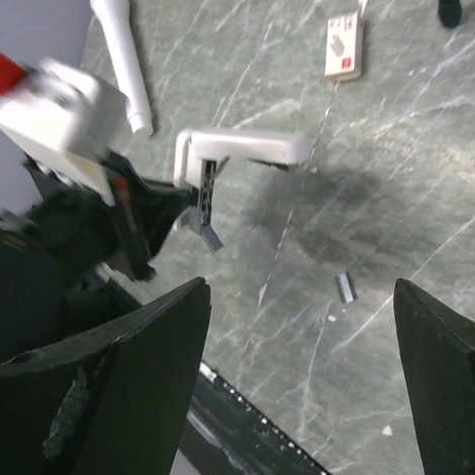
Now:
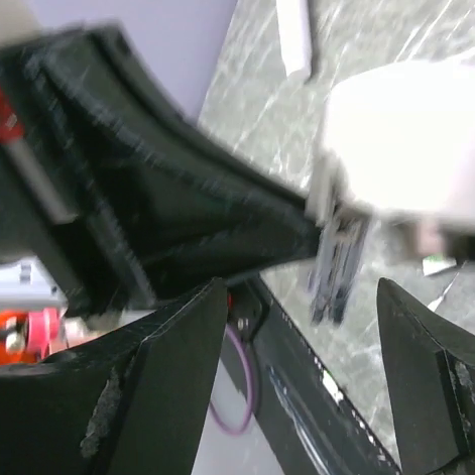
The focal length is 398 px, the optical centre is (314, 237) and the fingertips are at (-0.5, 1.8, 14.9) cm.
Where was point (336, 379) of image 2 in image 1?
[209, 364]
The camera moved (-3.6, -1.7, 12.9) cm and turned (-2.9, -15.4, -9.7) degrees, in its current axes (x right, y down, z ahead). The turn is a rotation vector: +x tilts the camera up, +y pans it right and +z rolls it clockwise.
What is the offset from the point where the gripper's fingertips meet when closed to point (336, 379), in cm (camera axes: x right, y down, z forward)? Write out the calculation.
In image 1: (209, 364)
Lens distortion: small
Without the rotation = (209, 364) rotated by (2.9, 15.4, 9.7) degrees = (301, 328)
Parallax in y = 328 - 379 = -51 px
Pixels from centre = 328 - 237 = 91 px
Depth = (focal length × move down - pixels from centre × move ahead) / parallax = (398 × (-1.7) - 91 × 12.9) / (-51) = (-676.6 - 1173.9) / (-51) = -1850.5 / (-51) = 36.3 cm
Right of the camera = (x - centre x) × depth / focal length = (336 - 314) × 36.3 / 398 = 2.0 cm
Down from the camera = (y - centre y) × depth / focal length = (379 - 237) × 36.3 / 398 = 13.0 cm
From the fingertips = (right, down, depth) - fingertips = (2.0, 13.0, 36.3) - (-0.5, 1.8, 14.9) = (2.5, 11.2, 21.4) cm
Is that point where the fingertips would close? no
